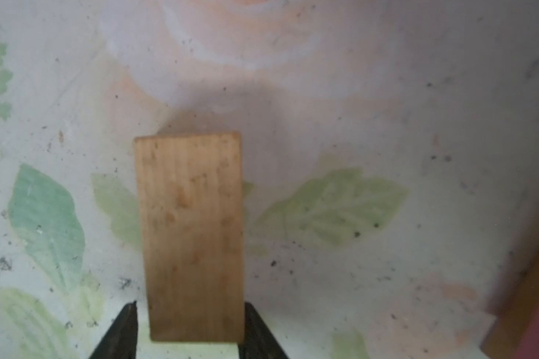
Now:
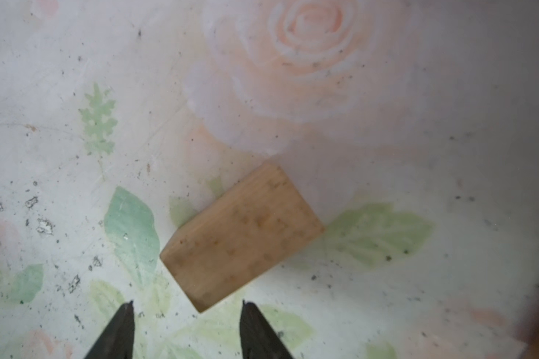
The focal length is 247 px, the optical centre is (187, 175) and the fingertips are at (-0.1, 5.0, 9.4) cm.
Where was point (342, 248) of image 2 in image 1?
[306, 226]
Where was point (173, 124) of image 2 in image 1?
[89, 75]
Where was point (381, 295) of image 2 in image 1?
[348, 277]
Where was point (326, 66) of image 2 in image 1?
out of view
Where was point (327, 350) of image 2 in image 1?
[290, 344]
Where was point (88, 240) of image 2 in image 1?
out of view
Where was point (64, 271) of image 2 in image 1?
out of view
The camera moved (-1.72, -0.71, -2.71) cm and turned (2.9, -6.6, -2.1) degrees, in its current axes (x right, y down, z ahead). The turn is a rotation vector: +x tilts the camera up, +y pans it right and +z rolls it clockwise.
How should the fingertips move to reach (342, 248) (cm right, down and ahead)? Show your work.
Match in image 1: (306, 226)
Lens distortion: small
With the camera's turn undone = (306, 226) rotated by (-2.9, 6.6, 2.1) degrees = (343, 248)
Parallax in x = 343 - 342 = 1 px, too small to triangulate
Depth by eye: about 11.7 cm
Right of the camera: about 7.4 cm
Down from the camera: about 3.2 cm
From the fingertips = (right, down, depth) - fingertips = (7.4, 3.2, 11.7) - (-0.1, 5.0, 9.4) = (7.5, -1.8, 2.3) cm
If I closed now, would that point be between the fingertips? no
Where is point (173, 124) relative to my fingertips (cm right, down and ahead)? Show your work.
Match in image 1: (89, 75)
Lens distortion: small
With the camera's turn undone = (89, 75) rotated by (-2.9, 6.6, 2.1) degrees = (125, 90)
Parallax in x = 125 - 173 = -48 px
Pixels from centre = 125 - 187 = -62 px
Depth = (focal length * move right - pixels from centre * move ahead) / parallax = (247 * (-1.72) - (-62) * (-2.71)) / (-48) = (-424.84 - 168.02) / (-48) = -592.86 / (-48) = 12.4 cm
Right of the camera: about -0.7 cm
Down from the camera: about -2.4 cm
From the fingertips = (right, down, depth) - fingertips = (-0.7, -2.4, 12.4) - (-0.1, 5.0, 9.4) = (-0.6, -7.4, 3.0) cm
If I closed now, would that point be between the fingertips? no
